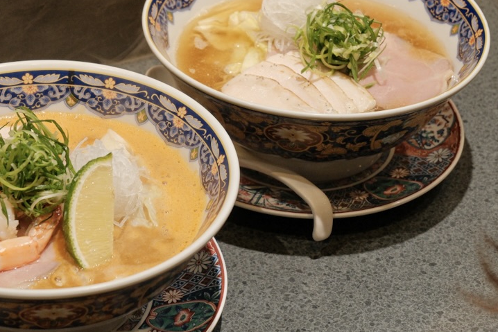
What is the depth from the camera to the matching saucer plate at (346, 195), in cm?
105.4
